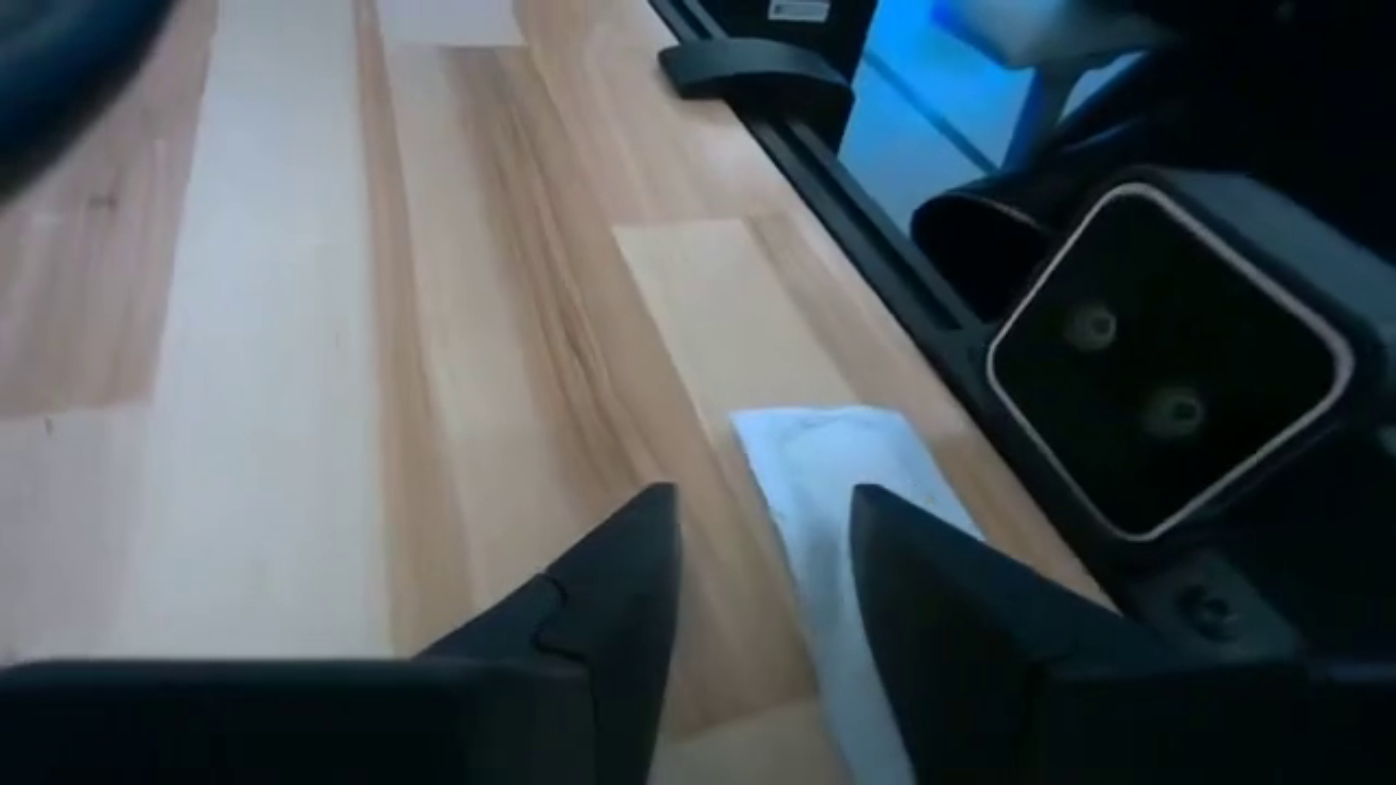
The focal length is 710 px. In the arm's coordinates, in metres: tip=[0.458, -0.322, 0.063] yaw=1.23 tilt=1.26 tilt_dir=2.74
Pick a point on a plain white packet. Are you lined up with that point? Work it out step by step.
Plain white packet: at (821, 450)
Where the gripper would land if lowered straight down: (763, 537)
Gap right in the picture ≈ 0.011 m
Gap up in the picture ≈ 0.019 m
Picture right, in the arm's axes = (cos(yaw), sin(yaw)) = (cos(1.23), sin(1.23)) = (0.334, 0.942)
Picture up, in the arm's axes = (-sin(yaw), cos(yaw)) = (-0.942, 0.334)
Move = gap right × picture right + gap up × picture up = 0.011 × (0.334, 0.942) + 0.019 × (-0.942, 0.334) = (-0.014, 0.017) m
New position = tip + move = (0.458, -0.322) + (-0.014, 0.017) = (0.444, -0.305) m
Length of the move = √((-0.014)² + 0.017²) = 0.022 m
Lined up (within 0.02 m)? 0.022 ≥ 0.02, so no
